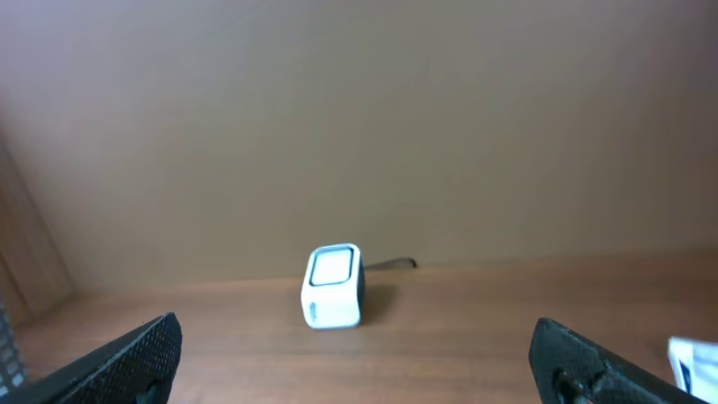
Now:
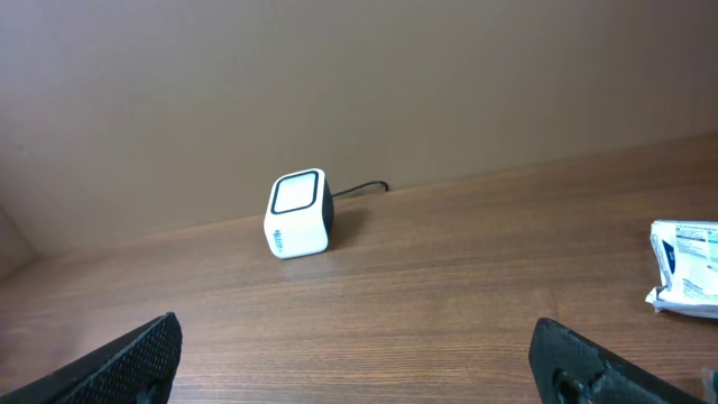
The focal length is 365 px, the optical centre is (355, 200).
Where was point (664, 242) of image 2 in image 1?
[681, 363]
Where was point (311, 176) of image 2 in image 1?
[347, 252]
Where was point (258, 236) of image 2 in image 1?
[294, 303]
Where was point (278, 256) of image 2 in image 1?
[312, 326]
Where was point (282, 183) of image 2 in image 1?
[319, 255]
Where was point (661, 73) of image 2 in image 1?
[678, 188]
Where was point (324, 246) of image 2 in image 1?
[356, 322]
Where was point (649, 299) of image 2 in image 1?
out of view
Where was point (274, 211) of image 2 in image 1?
[311, 283]
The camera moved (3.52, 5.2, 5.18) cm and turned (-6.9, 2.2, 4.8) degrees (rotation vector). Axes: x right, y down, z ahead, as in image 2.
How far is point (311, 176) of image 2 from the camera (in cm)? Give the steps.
Same point in image 1: (347, 252)
Lens distortion: small
Corrected for the turn = (347, 252) rotated by (6.9, -2.2, -4.8) degrees = (336, 209)
Shift in y = 209 − 176 = 33 px
Pixels from centre = 209 − 200 = 9 px
Depth = (focal length × move down − pixels from centre × move ahead) ÷ shift = (365 × 5.2 − 9 × 5.18) ÷ 33 = (1898 − 46.62) ÷ 33 = 1851.38 ÷ 33 = 56.1 cm
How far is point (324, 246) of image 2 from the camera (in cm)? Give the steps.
Same point in image 1: (356, 322)
Lens distortion: small
Corrected for the turn = (356, 322) rotated by (6.9, -2.2, -4.8) degrees = (350, 275)
Shift in y = 275 − 246 = 29 px
Pixels from centre = 275 − 200 = 75 px
Depth = (focal length × move down − pixels from centre × move ahead) ÷ shift = (365 × 5.2 − 75 × 5.18) ÷ 29 = (1898 − 388.5) ÷ 29 = 1509.5 ÷ 29 = 52.1 cm
